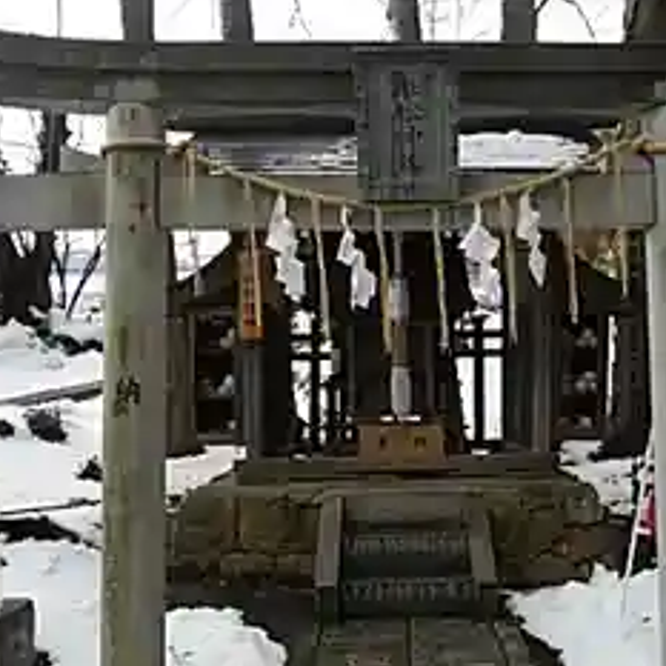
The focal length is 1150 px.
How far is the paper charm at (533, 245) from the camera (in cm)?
438.7
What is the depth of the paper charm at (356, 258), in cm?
450.8
